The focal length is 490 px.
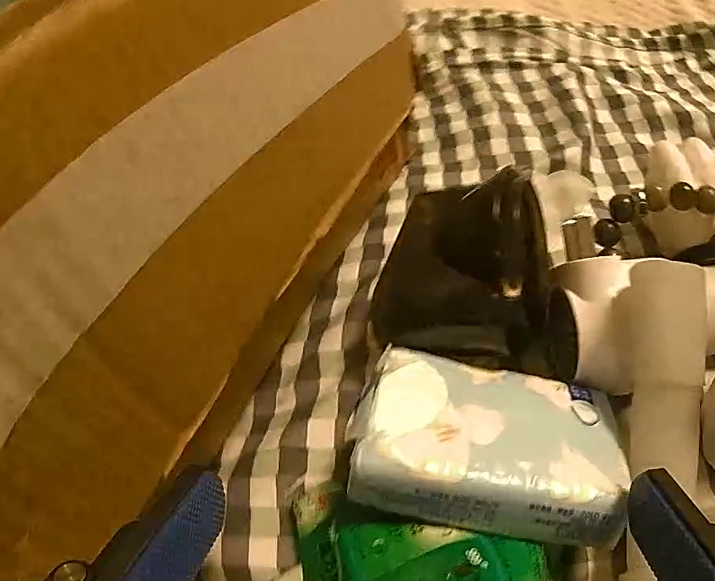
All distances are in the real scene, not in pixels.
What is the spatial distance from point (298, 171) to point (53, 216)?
84mm

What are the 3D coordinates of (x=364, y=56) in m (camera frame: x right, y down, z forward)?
(0.000, -0.087, 0.169)

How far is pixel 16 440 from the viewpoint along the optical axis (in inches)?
3.11

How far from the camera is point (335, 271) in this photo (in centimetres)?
21.6

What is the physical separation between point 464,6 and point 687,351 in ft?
1.04

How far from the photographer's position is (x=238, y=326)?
0.14 metres

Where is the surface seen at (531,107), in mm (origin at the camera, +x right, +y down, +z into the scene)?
(98, -109, 260)

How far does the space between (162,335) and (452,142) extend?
200 millimetres

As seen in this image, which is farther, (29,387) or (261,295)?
(261,295)

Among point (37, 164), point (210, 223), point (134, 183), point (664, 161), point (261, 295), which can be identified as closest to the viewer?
point (37, 164)

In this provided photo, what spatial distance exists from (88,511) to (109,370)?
3.6 cm

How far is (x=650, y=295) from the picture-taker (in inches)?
4.67

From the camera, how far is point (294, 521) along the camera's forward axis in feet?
0.47

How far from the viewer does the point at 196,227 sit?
4.60 inches

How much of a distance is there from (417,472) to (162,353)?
6.9 cm

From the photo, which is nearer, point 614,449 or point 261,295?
point 614,449

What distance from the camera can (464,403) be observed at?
12.7 cm

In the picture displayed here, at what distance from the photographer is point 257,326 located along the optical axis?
0.493 feet

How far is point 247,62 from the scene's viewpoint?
117 mm

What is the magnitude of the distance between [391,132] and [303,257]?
7.7cm

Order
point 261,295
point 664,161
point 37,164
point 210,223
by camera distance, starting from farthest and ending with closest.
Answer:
1. point 664,161
2. point 261,295
3. point 210,223
4. point 37,164

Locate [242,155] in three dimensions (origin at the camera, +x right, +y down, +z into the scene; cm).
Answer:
(-3.1, -3.6, 12.6)

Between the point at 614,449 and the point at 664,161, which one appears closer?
the point at 614,449
